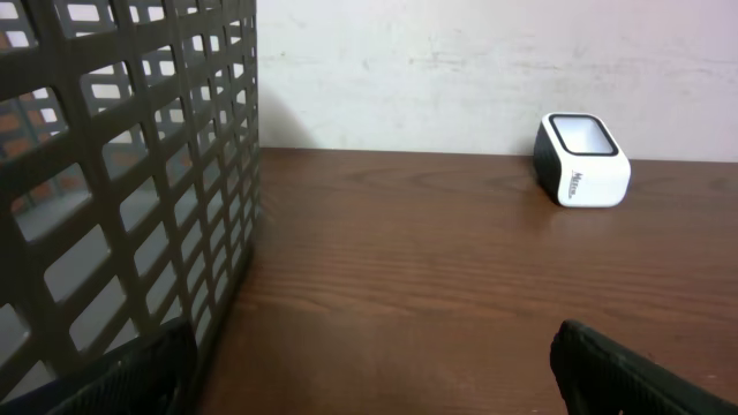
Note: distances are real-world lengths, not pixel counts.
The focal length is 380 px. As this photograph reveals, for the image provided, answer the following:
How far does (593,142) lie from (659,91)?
0.645 ft

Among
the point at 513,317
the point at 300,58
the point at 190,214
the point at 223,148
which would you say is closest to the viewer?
the point at 190,214

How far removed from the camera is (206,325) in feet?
0.844

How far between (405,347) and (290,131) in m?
0.443

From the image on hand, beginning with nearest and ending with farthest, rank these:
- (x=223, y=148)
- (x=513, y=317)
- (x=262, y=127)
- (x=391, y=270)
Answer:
(x=223, y=148)
(x=513, y=317)
(x=391, y=270)
(x=262, y=127)

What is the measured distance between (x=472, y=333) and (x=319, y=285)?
5.67 inches

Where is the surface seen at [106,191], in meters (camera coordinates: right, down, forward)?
(-0.088, -0.005, 0.123)

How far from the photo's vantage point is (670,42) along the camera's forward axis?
0.535 m

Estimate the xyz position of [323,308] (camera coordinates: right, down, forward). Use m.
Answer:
(-0.042, 0.089, 0.333)

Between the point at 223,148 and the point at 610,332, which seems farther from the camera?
the point at 610,332

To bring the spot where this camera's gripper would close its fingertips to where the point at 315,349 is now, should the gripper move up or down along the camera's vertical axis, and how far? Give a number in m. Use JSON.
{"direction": "down", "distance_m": 0.079}

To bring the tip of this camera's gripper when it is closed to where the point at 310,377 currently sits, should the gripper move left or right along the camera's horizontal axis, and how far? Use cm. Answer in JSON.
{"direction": "left", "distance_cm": 4.3}

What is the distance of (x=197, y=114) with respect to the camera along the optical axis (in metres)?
0.202

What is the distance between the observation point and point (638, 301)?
34.7 cm

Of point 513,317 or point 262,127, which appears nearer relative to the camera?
point 513,317

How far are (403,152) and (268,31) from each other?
27.9cm

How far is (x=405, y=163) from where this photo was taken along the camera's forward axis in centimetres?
60.0

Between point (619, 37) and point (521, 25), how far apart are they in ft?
0.472

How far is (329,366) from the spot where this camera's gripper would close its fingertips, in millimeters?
210

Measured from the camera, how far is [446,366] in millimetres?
286

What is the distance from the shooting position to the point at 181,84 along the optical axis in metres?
0.176

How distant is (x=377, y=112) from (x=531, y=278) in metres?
0.360

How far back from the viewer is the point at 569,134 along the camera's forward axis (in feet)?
1.640

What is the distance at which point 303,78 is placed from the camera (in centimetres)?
58.8

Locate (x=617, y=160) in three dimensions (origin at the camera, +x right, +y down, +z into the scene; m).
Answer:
(0.309, -0.059, 0.465)

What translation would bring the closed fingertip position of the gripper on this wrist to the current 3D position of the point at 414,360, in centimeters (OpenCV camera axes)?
(3.5, 8.4, 19.4)

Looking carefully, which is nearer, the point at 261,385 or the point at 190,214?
the point at 190,214
